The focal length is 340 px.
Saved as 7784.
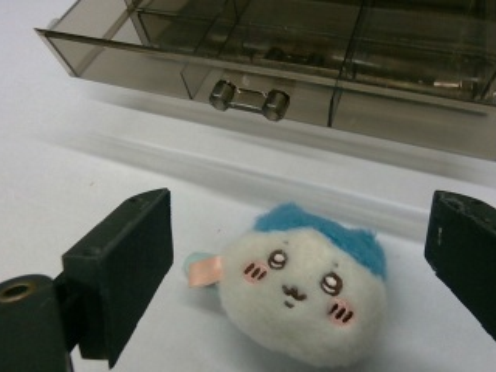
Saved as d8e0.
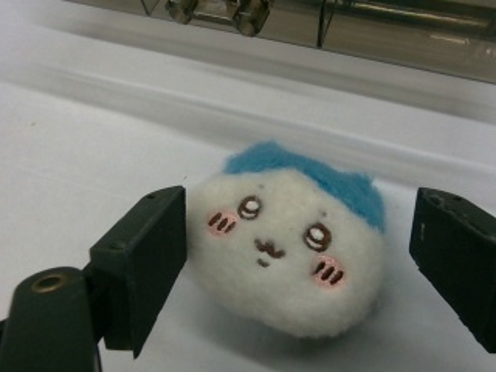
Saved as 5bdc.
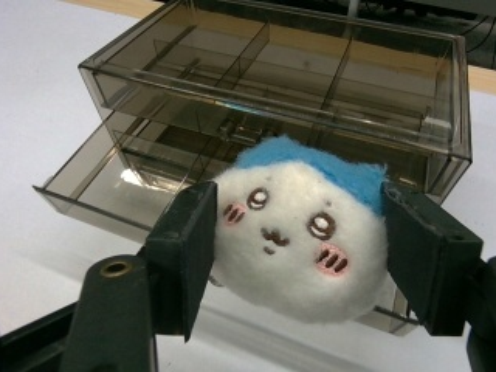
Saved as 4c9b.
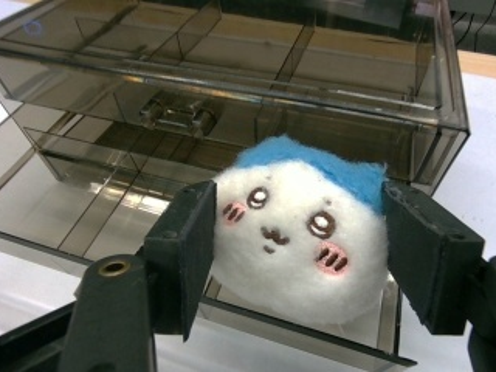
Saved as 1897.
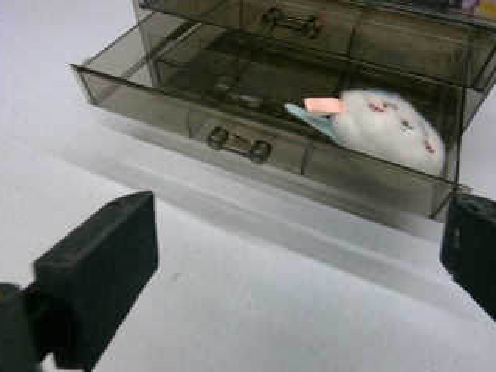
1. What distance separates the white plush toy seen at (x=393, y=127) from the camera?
About 0.156 m.
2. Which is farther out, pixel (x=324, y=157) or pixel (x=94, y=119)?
Pixel (x=94, y=119).
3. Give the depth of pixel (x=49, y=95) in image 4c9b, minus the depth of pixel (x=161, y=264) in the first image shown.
0.090 m.
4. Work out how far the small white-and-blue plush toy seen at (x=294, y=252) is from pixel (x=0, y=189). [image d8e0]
About 0.130 m.
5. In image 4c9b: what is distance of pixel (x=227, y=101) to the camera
About 0.143 m.
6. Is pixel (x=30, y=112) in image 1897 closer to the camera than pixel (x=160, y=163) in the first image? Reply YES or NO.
NO.
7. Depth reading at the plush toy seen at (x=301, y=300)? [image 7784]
About 0.112 m.
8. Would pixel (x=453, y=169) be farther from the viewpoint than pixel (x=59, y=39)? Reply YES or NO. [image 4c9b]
YES.
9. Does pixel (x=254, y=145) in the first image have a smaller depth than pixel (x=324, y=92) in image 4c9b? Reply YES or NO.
NO.
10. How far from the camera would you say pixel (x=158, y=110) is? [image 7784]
About 0.219 m.
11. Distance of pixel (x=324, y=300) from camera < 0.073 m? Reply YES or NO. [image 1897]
NO.
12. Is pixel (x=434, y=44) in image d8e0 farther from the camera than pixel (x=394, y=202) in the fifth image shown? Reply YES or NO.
NO.
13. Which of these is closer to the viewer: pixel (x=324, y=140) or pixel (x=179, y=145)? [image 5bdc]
Pixel (x=324, y=140).
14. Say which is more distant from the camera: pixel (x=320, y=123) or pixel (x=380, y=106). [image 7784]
Pixel (x=320, y=123).
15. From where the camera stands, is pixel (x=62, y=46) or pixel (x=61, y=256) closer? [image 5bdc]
Pixel (x=61, y=256).
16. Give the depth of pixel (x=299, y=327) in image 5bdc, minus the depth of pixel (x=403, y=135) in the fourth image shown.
0.084 m.
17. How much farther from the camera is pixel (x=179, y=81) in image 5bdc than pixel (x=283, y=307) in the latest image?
0.030 m.
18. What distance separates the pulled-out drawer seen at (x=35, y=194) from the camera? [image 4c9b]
About 0.230 m.
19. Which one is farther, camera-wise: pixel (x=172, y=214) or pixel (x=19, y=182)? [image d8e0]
Pixel (x=19, y=182).
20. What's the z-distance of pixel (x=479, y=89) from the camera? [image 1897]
About 0.179 m.
